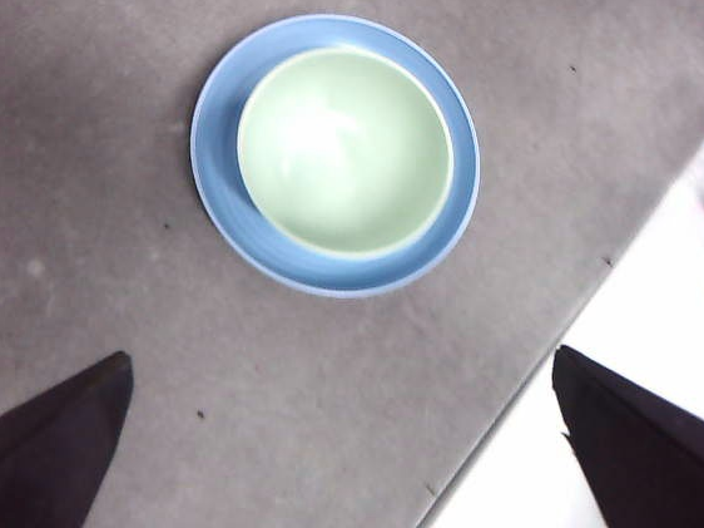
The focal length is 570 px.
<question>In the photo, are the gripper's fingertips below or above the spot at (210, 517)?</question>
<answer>above</answer>
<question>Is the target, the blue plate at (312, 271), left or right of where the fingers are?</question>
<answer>left</answer>
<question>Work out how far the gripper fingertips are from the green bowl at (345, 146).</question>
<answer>295 mm</answer>
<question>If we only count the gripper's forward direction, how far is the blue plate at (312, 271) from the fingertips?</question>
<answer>241 mm</answer>
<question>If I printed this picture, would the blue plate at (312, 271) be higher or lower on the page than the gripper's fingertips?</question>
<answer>higher</answer>
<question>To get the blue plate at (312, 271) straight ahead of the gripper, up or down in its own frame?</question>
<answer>down</answer>
